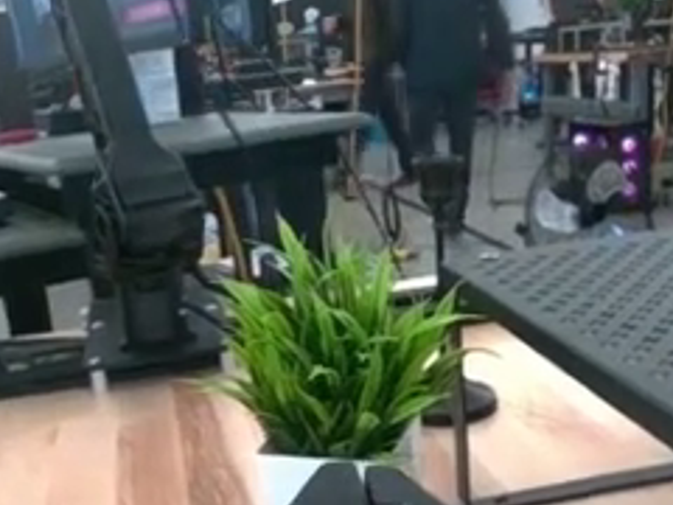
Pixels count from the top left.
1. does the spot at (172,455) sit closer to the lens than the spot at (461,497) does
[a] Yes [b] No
b
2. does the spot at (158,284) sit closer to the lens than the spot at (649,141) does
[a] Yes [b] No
a
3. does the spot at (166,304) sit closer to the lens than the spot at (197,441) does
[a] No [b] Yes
a
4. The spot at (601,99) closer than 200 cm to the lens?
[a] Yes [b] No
b
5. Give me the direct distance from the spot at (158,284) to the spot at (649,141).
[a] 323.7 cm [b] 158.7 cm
a
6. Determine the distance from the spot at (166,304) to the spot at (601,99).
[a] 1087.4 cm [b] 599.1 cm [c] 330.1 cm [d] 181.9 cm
c
